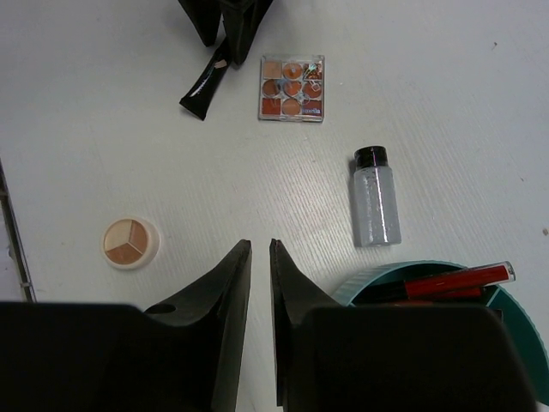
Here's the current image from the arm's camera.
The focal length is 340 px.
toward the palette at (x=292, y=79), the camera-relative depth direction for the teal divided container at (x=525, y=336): farther
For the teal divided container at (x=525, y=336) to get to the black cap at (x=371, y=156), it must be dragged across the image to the left.
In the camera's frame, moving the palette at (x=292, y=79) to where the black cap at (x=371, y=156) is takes 69 millimetres to the right, 87 millimetres down and 41 millimetres back.
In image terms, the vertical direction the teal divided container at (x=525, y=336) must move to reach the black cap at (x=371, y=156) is up.
